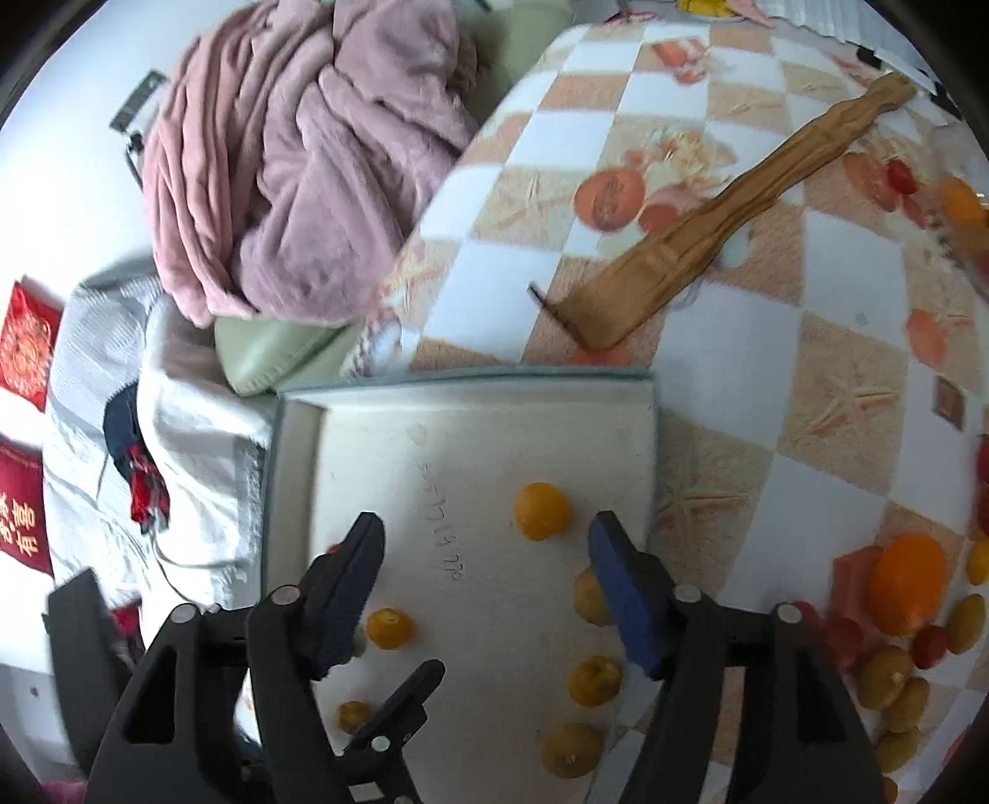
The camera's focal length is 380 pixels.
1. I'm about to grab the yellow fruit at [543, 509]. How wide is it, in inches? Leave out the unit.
0.9
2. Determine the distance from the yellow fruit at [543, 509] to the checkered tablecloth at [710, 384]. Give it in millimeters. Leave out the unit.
86
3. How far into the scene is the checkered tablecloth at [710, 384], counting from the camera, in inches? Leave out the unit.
5.4
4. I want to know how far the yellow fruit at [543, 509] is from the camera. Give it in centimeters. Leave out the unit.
13.6
